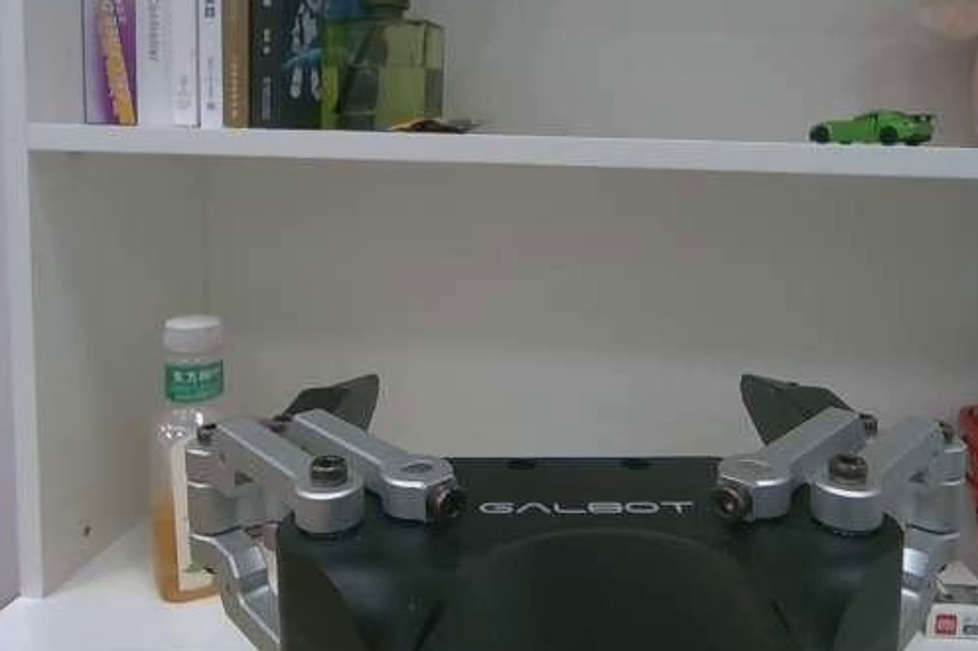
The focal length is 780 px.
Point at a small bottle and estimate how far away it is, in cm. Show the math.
Location: (192, 338)
Edges: (179, 601), (192, 317)
Span in pixels = √((192 - 179)² + (601 - 317)²) = 284 px
Real span ≈ 20.5 cm
Distance = focal length × real span / span in pixels = 780 × 20.5 / 284 = 56.3 cm
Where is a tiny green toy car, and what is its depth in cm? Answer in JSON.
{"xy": [888, 127], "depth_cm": 52.1}
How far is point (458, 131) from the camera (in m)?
0.597
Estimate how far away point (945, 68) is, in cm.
68.2
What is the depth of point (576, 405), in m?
0.749
